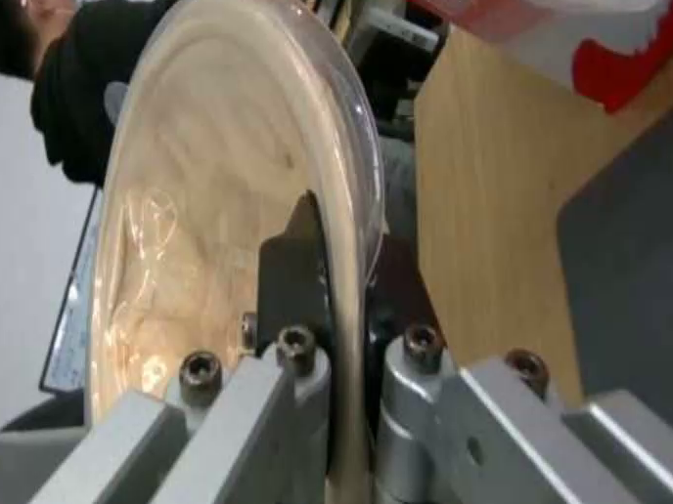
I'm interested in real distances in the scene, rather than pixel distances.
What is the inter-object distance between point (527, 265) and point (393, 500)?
0.47m

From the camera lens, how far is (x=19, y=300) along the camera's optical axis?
99.07 inches

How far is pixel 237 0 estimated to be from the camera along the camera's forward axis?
0.443 feet

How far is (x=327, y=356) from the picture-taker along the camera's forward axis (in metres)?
0.10

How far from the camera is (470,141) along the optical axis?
69.9 centimetres

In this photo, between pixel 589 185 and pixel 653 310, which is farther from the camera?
pixel 589 185

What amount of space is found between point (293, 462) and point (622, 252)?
1.351ft

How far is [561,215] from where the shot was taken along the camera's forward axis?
0.50 metres

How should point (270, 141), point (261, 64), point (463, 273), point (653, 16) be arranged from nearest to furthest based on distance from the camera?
point (261, 64)
point (270, 141)
point (653, 16)
point (463, 273)

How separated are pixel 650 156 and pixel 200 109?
1.281ft

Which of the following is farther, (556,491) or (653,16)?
(653,16)

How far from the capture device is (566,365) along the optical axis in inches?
18.27

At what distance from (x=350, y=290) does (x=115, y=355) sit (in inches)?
5.19

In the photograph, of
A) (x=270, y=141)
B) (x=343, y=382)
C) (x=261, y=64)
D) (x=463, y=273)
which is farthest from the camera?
(x=463, y=273)

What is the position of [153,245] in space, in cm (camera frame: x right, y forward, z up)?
(-7.9, 19.6, 0.2)

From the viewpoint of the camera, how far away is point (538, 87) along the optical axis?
571 millimetres

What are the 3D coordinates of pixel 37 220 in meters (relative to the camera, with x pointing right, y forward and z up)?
(-1.803, 2.681, 0.142)

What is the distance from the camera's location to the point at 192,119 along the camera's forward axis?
6.86 inches

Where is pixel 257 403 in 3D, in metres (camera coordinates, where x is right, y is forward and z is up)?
(-0.013, 0.081, -0.019)

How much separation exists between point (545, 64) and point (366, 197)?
0.36 metres

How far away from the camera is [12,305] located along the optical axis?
2.50m

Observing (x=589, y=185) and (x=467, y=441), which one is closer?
(x=467, y=441)

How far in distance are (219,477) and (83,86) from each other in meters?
0.92
